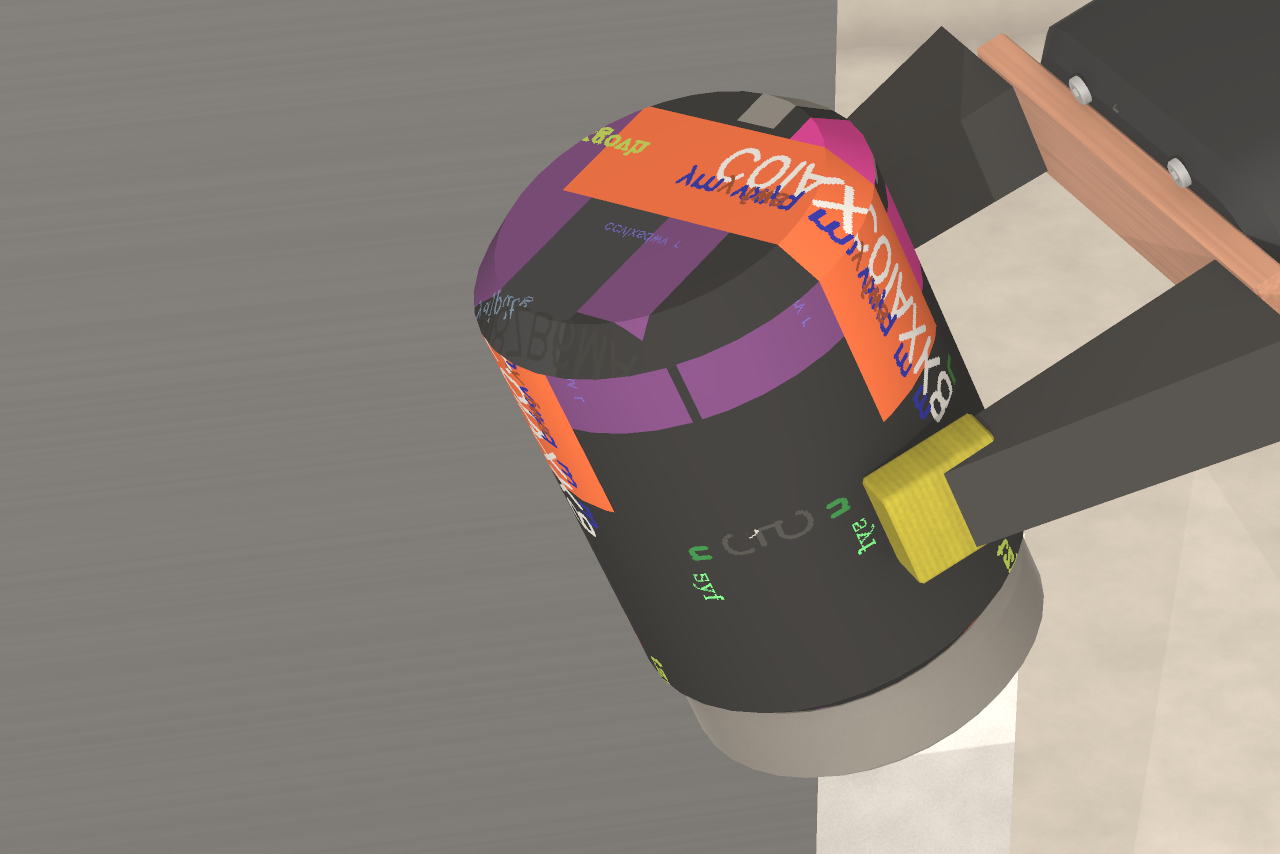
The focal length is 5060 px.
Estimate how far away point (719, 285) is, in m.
0.770
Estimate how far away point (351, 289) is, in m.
1.386
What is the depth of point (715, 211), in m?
0.785
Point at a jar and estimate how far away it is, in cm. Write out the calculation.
Position in the image: (751, 425)
Endpoints: (616, 121), (928, 746)
Apparent size = sqrt((928 - 616)^2 + (746 - 121)^2) = 699 px
Actual size: about 11.3 cm
Distance = focal length * actual size / apparent size = 5060 * 11.3 / 699 = 81.8 cm
